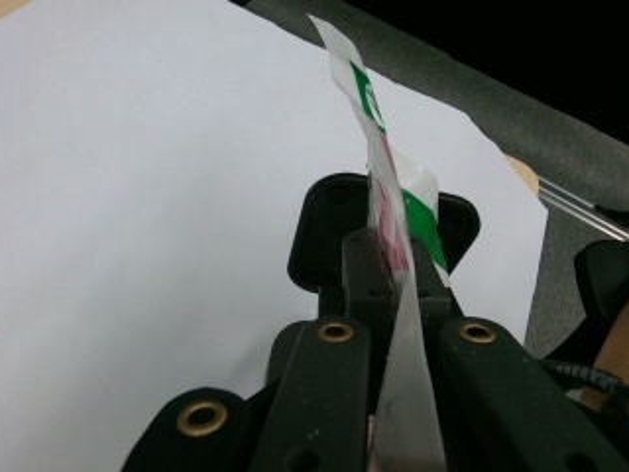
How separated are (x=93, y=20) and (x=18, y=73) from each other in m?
0.086

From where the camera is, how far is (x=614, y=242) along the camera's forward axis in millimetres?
367

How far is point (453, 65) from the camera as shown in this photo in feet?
4.673

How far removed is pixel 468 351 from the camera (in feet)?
0.224

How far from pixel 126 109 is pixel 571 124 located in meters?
1.532

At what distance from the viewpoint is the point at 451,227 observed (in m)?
0.172

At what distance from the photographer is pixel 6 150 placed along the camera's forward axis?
1.057 ft

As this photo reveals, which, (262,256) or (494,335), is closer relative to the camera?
(494,335)

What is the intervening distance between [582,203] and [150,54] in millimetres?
1318

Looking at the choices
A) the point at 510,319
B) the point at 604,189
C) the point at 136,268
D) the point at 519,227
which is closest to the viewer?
the point at 136,268

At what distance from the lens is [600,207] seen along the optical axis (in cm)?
127.1

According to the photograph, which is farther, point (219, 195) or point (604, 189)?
point (604, 189)

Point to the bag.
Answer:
(370,111)

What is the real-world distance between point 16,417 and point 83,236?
0.375ft

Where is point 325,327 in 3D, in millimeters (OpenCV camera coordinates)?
(2, 17, 78)

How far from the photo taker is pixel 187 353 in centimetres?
27.5

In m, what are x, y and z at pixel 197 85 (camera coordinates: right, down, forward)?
(-0.102, -0.132, 0.382)

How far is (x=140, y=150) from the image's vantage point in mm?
341
